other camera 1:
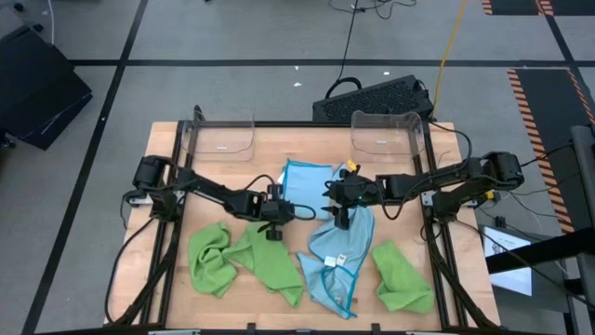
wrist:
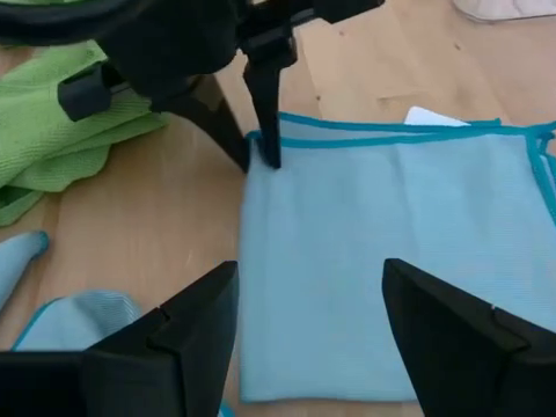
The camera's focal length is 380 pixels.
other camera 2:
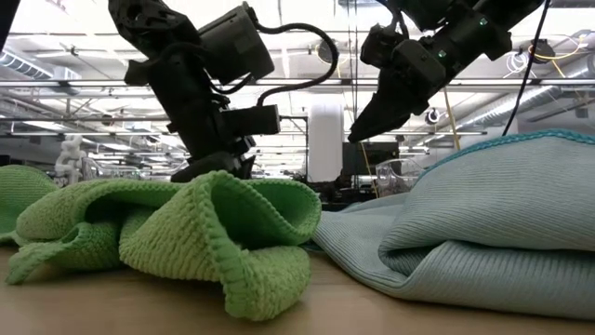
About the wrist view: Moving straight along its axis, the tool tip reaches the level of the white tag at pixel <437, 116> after one hundred ninety-four millimetres.
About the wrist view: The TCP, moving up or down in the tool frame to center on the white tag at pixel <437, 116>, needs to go twenty-four millimetres up.
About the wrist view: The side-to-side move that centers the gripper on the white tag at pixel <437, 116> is one hundred twelve millimetres to the right.
